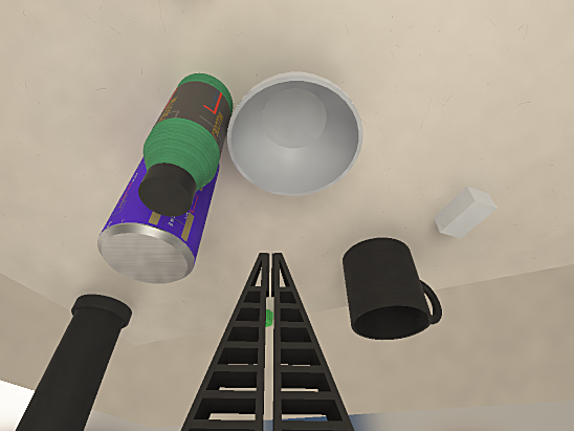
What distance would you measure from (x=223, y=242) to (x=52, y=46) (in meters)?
0.243

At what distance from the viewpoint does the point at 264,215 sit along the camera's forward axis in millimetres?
352

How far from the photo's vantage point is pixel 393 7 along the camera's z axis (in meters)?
0.215

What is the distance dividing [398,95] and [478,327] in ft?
8.196

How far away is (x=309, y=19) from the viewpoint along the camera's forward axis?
0.219 metres

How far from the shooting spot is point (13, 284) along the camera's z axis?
1932 millimetres

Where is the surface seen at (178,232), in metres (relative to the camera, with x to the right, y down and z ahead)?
(-0.072, 0.011, 0.204)

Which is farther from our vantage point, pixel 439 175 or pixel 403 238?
pixel 403 238

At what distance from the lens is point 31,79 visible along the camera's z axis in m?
0.246

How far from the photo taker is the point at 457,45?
232 mm

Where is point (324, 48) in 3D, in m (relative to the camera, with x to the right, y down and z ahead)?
(0.026, -0.120, 0.232)

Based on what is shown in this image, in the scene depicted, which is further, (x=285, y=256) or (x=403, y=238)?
(x=285, y=256)

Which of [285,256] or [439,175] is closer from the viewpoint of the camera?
[439,175]

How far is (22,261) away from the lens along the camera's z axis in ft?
1.377

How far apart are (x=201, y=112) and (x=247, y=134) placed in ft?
0.200

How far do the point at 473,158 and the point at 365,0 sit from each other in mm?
172

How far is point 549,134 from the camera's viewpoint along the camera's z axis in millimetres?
281
